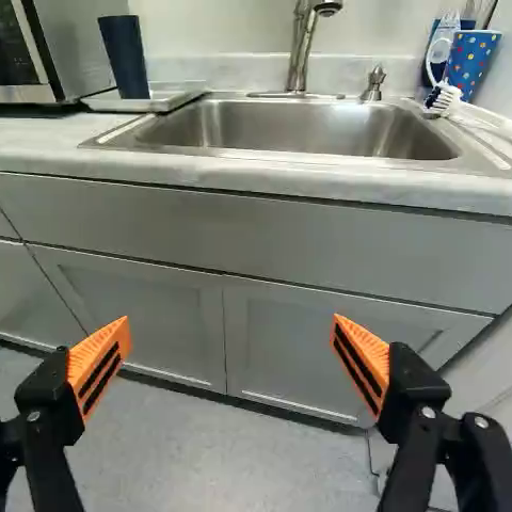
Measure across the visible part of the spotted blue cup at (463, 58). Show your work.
Real span ≈ 8.7 cm
Opposite edges: (450, 53), (487, 69)
Span in pixels = √((487 - 450)² + (69 - 53)²) = 40 px
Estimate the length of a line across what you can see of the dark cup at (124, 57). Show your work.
Real span ≈ 7.6 cm
Opposite edges: (110, 60), (143, 54)
Span in pixels = √((143 - 110)² + (60 - 54)²) = 34 px
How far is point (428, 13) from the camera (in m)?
0.605
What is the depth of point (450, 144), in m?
0.392
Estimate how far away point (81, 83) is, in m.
0.583
